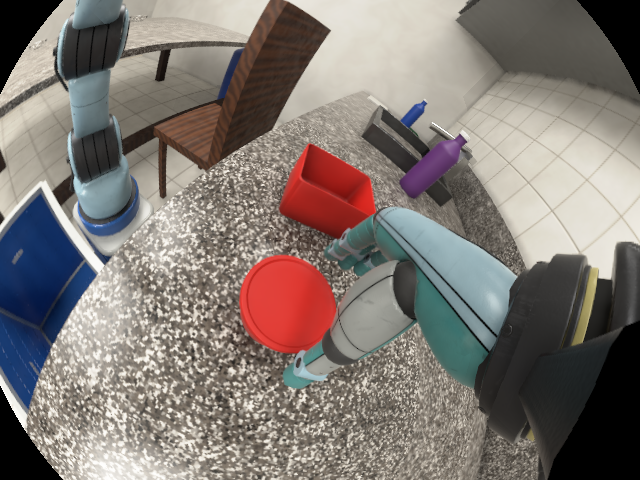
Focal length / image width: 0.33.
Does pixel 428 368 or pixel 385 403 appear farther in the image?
pixel 428 368

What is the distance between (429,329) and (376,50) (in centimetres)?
246.3

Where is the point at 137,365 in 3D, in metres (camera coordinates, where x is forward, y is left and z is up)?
(0.129, 0.183, -0.126)

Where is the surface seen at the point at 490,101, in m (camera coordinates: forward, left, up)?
(1.223, -1.607, 1.305)

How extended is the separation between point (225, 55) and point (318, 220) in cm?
300.4

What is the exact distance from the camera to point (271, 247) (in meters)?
0.295

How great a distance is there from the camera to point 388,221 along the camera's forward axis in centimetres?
11.7

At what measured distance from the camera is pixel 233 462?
11.9 cm

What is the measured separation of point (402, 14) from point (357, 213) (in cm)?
241.9

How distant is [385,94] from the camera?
1793 millimetres

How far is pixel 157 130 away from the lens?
27.99 inches

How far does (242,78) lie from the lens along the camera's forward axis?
50.2cm

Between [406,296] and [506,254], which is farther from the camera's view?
[506,254]

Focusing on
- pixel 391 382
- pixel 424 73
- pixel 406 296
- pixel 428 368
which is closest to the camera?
pixel 406 296

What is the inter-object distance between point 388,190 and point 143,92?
9.374ft

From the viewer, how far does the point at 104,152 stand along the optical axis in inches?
9.15

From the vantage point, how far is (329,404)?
21.1 cm

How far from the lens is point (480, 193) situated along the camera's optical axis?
3.041 ft

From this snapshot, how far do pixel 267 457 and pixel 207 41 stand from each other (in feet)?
5.438

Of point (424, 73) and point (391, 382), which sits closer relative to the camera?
point (391, 382)

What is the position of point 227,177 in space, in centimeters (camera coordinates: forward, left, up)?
(31.7, 15.3, 10.3)

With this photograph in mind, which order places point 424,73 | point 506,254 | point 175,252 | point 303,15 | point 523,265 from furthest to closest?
point 424,73, point 506,254, point 523,265, point 303,15, point 175,252

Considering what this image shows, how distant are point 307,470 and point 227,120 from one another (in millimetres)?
902
